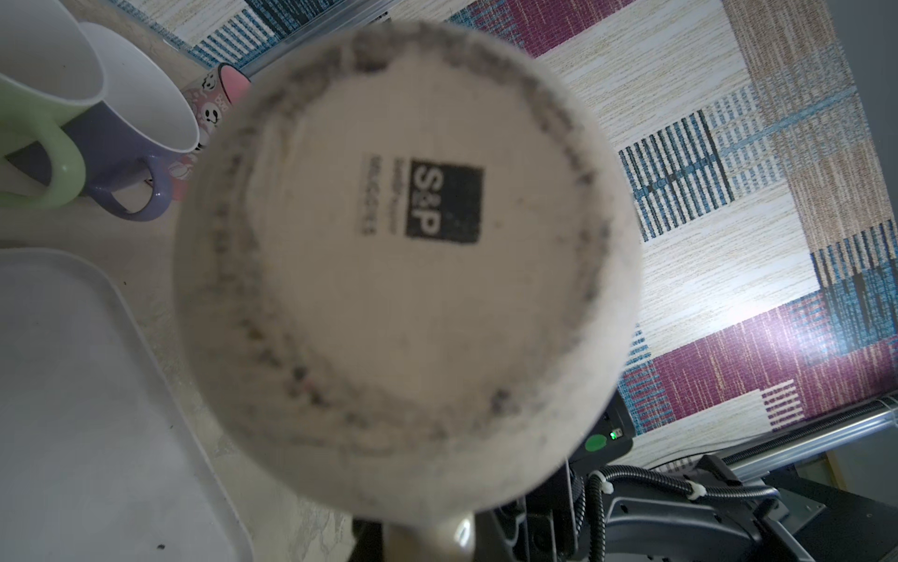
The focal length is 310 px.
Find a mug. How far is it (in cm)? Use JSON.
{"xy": [135, 131], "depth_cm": 21.3}
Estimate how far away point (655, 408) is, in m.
0.57
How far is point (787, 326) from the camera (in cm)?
53.9
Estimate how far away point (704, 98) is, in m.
0.52
